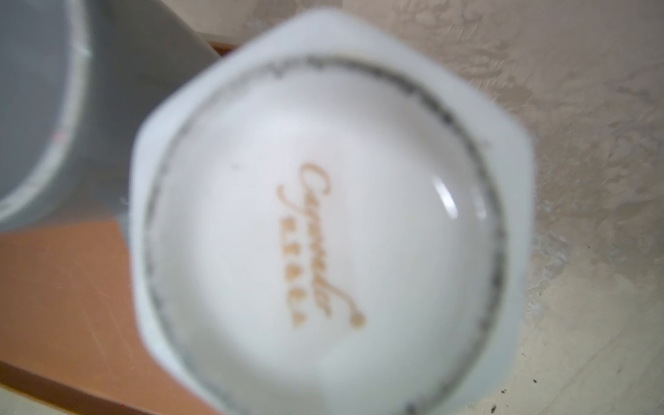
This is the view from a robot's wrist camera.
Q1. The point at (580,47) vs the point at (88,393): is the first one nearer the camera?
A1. yes

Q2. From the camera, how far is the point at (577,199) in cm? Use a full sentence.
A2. Relative to the camera, the point at (577,199) sits at a depth of 14.3 cm.

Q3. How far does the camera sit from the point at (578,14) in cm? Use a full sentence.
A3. Along the camera's viewing axis, the point at (578,14) is 13.7 cm out.

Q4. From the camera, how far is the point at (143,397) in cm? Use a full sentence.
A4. The camera is separated from the point at (143,397) by 18.5 cm.

